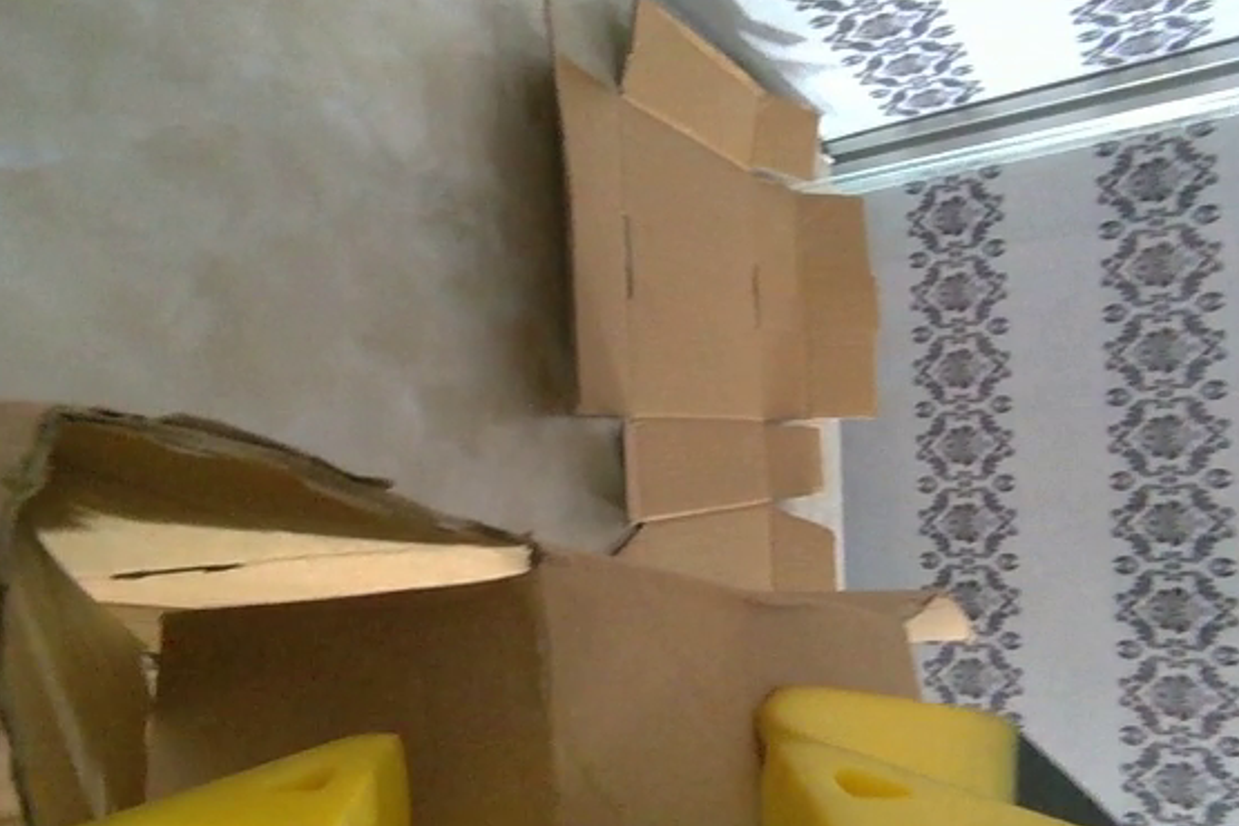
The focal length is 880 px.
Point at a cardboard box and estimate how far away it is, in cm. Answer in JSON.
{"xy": [722, 284], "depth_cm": 48.7}
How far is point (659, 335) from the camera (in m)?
0.426
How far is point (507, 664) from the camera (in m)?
0.095
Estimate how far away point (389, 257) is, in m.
0.289
